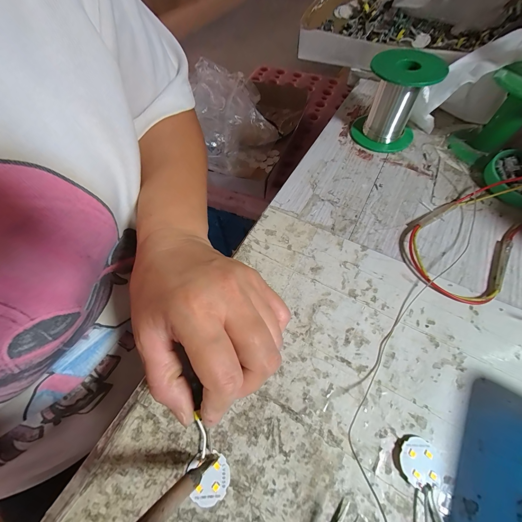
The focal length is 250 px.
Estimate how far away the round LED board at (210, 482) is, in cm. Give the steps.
Opposite edges: (212, 450), (212, 506)
Physical size ≈ 3.1 cm
Size in the image = 506 − 450 = 56 px
Depth = focal length × physical size ÷ size in the image = 250 × 3.1 ÷ 56 = 13.8 cm
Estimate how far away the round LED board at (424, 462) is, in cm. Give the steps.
Opposite edges: (419, 437), (419, 489)
Physical size ≈ 2.9 cm
Size in the image = 489 − 437 = 52 px
Depth = focal length × physical size ÷ size in the image = 250 × 2.9 ÷ 52 = 13.9 cm
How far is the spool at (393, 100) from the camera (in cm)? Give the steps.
Opposite edges: (419, 50), (365, 148)
Physical size ≈ 11.7 cm
Size in the image = √((419 − 365)² + (148 − 50)²) = 112 px
Depth = focal length × physical size ÷ size in the image = 250 × 11.7 ÷ 112 = 26.1 cm
